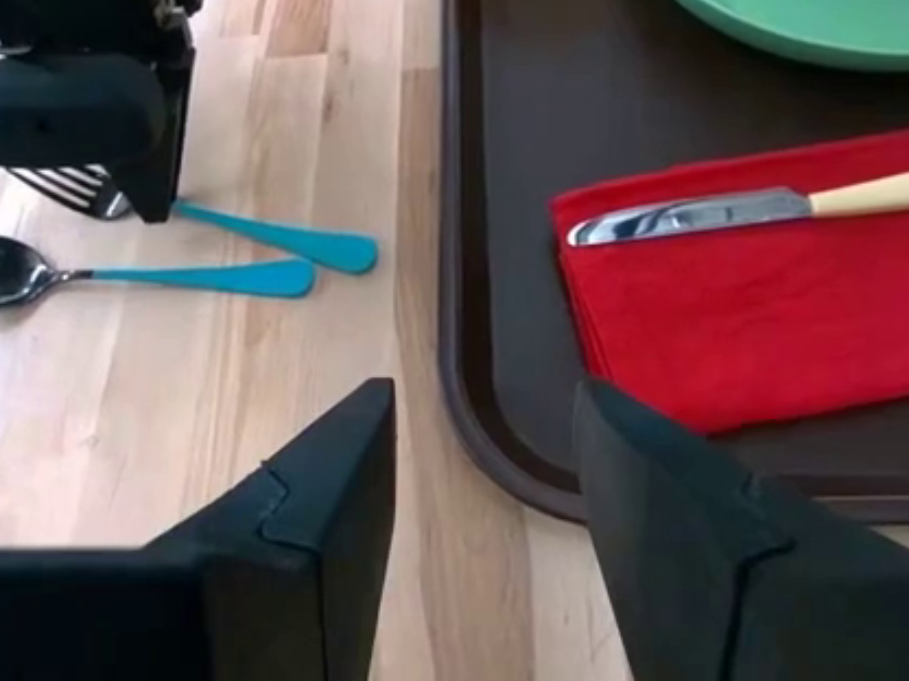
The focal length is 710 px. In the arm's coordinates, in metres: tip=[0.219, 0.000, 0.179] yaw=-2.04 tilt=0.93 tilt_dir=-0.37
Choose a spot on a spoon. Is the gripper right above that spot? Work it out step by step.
Spoon: at (101, 276)
Spot straight below the gripper: (525, 607)
Offset right in the picture: about -0.197 m
Offset up in the picture: about 0.152 m
Picture right, in the arm's axes = (cos(yaw), sin(yaw)) = (cos(-2.04), sin(-2.04)) = (-0.452, -0.892)
Picture up, in the arm's axes = (-sin(yaw), cos(yaw)) = (0.892, -0.452)
Move = offset right * picture right + offset up * picture up = -0.197 * (-0.452, -0.892) + 0.152 * (0.892, -0.452) = (0.225, 0.107) m
New position = tip + move = (0.219, 0.000) + (0.225, 0.107) = (0.444, 0.107) m
Distance to move = sqrt(0.225^2 + 0.107^2) = 0.249 m
Lined up (within 0.02 m)? 0.249 >= 0.02, so no
